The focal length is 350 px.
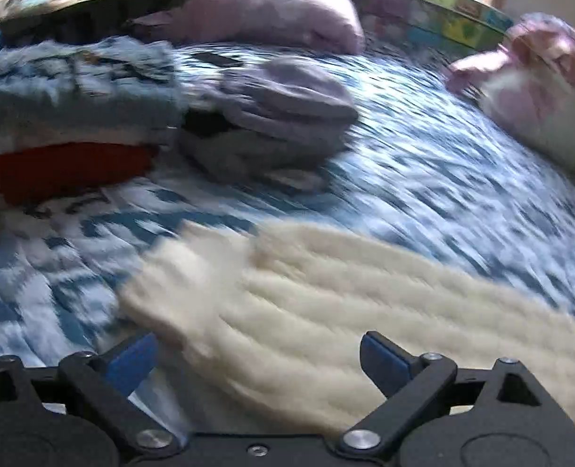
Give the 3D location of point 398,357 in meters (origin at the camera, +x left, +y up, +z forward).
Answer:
(-0.037, -0.040, 0.106)

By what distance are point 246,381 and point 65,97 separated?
0.298 m

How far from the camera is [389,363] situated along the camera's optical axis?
0.111 m

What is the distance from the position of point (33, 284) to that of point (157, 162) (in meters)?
0.215

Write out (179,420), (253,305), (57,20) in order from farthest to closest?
1. (57,20)
2. (253,305)
3. (179,420)

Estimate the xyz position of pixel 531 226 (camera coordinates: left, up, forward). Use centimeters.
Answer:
(-38.0, 1.7, 44.6)

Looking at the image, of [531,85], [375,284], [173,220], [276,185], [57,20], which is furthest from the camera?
[57,20]

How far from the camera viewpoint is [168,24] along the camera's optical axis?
112.2cm

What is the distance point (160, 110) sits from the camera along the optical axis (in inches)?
13.09

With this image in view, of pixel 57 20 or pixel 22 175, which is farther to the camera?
pixel 57 20

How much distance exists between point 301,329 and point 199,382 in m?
0.075

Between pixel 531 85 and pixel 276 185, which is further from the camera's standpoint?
pixel 531 85

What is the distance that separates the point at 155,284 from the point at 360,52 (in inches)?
45.84

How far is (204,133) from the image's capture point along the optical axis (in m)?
0.382

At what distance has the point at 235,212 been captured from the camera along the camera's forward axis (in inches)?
13.55

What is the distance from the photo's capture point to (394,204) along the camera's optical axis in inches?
15.96

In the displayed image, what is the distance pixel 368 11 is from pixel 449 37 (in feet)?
1.333

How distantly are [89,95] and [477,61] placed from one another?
1141mm

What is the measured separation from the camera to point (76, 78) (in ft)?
0.916

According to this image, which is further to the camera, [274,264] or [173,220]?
[173,220]

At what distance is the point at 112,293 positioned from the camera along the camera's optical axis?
24.4cm

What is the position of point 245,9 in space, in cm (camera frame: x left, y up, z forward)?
(12.4, 75.0, 99.1)

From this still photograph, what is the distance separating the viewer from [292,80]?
444 millimetres
